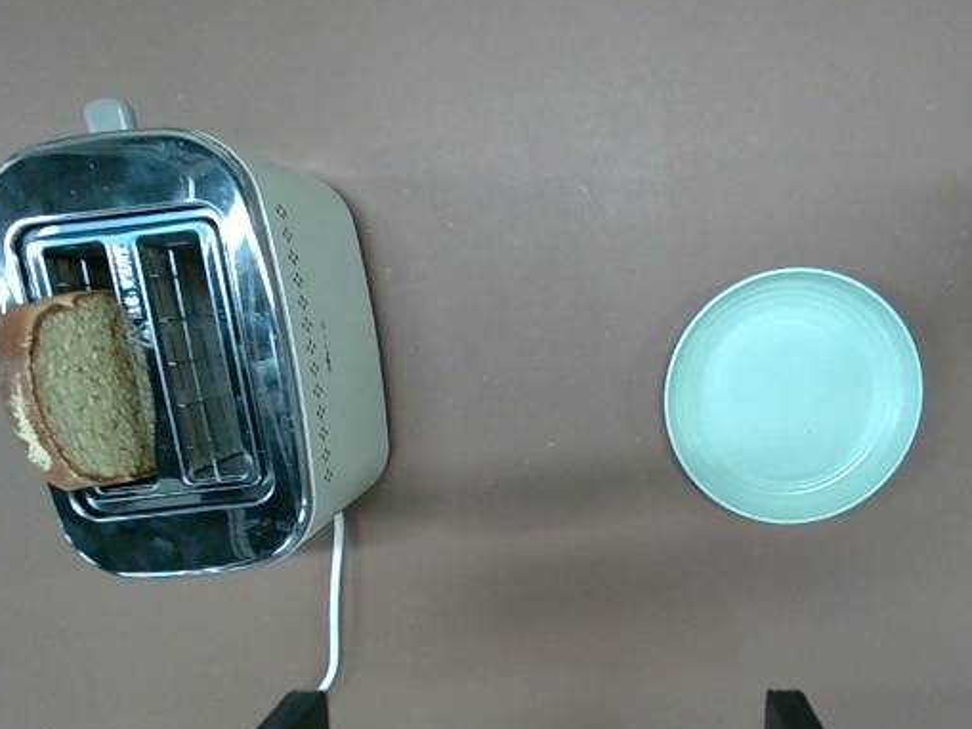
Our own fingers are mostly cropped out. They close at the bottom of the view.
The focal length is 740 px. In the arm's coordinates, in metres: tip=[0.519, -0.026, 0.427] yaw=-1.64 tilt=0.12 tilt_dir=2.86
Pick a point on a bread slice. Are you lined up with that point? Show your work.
Bread slice: at (69, 371)
Where the gripper would land: (596, 393)
Offset right in the image ≈ -0.271 m
Offset up in the image ≈ 0.050 m
Image right, in the arm's axes = (cos(yaw), sin(yaw)) = (cos(-1.64), sin(-1.64)) = (-0.069, -0.998)
Image up, in the arm's axes = (-sin(yaw), cos(yaw)) = (0.998, -0.069)
Move = offset right × image right + offset up × image up = -0.271 × (-0.069, -0.998) + 0.050 × (0.998, -0.069) = (0.069, 0.267) m
Goal = tip + move = (0.519, -0.026) + (0.069, 0.267) = (0.588, 0.241) m
Distance to move = √(0.069² + 0.267²) = 0.276 m
Lined up (within 0.02 m)? 0.276 ≥ 0.02, so no
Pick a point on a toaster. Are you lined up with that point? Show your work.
Toaster: at (228, 254)
Where the gripper would land: (596, 393)
Offset right in the image ≈ -0.193 m
Offset up in the image ≈ 0.109 m
Image right, in the arm's axes = (cos(yaw), sin(yaw)) = (cos(-1.64), sin(-1.64)) = (-0.069, -0.998)
Image up, in the arm's axes = (-sin(yaw), cos(yaw)) = (0.998, -0.069)
Move = offset right × image right + offset up × image up = -0.193 × (-0.069, -0.998) + 0.109 × (0.998, -0.069) = (0.122, 0.185) m
Goal = tip + move = (0.519, -0.026) + (0.122, 0.185) = (0.641, 0.159) m
Distance to move = √(0.122² + 0.185²) = 0.222 m
Lined up (within 0.02 m)? 0.222 ≥ 0.02, so no
